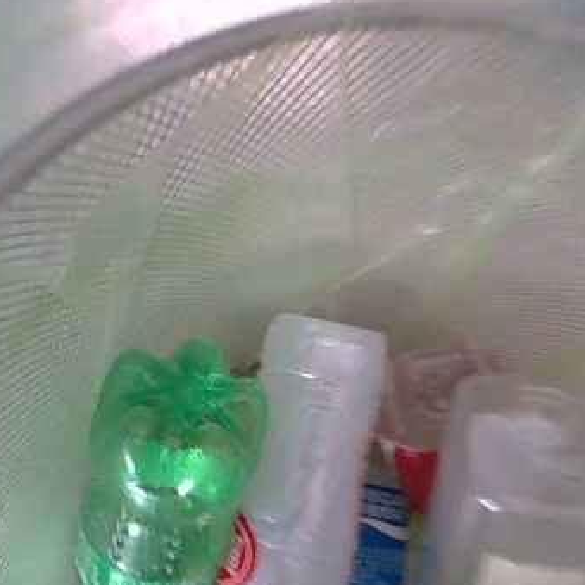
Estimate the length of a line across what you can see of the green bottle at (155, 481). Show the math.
Actual size ~ 5.3 cm
Edge pixels: (90, 472), (243, 494)
Apparent size = sqrt((243 - 90)**2 + (494 - 472)**2) = 155 px
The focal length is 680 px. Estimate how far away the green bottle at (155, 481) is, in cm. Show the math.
Distance = focal length * actual size / apparent size = 680 * 5.3 / 155 = 23.3 cm
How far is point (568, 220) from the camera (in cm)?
21.5
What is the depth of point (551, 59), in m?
0.17
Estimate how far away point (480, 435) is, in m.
0.23
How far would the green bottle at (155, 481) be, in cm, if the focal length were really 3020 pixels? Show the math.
Distance = focal length * actual size / apparent size = 3020 * 5.3 / 155 = 103.3 cm
